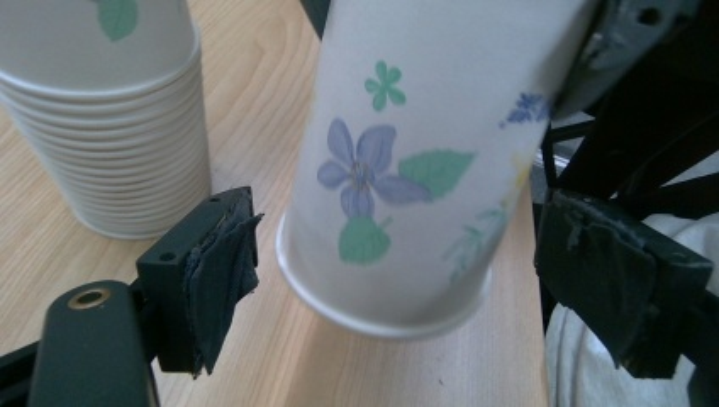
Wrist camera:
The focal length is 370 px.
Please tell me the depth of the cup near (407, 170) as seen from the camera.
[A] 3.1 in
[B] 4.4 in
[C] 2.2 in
[A]

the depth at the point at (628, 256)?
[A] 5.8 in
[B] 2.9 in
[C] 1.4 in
[B]

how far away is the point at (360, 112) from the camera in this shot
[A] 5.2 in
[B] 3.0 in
[B]

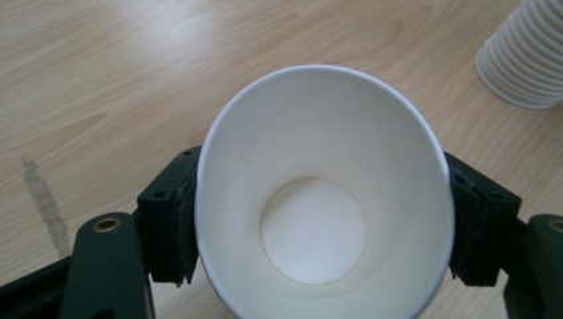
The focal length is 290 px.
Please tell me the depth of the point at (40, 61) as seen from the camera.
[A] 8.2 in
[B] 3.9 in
[A]

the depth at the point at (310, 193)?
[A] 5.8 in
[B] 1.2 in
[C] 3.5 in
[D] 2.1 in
[A]

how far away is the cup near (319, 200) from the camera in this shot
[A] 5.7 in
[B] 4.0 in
[A]

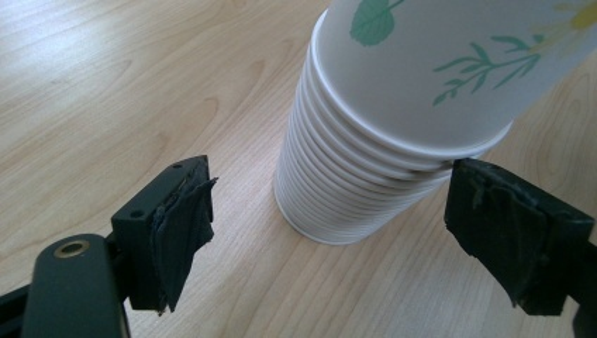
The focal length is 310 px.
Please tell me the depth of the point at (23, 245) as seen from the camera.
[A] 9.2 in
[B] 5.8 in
[B]

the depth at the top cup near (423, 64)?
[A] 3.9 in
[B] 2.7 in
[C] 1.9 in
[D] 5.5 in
[B]

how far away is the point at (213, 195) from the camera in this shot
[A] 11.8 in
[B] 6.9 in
[B]

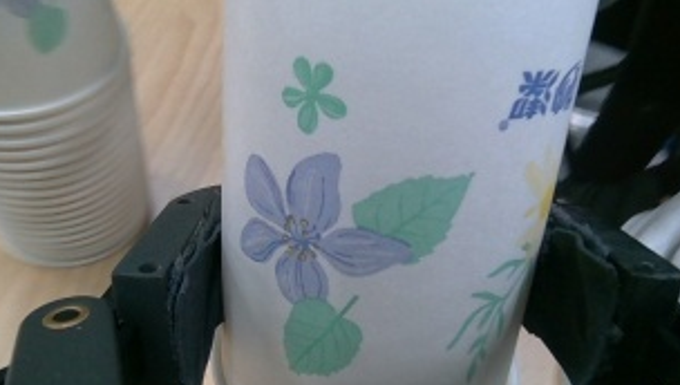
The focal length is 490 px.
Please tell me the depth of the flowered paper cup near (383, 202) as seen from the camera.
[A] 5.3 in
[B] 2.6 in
[B]

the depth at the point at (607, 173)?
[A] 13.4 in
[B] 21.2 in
[A]

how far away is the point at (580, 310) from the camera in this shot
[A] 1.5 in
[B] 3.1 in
[B]

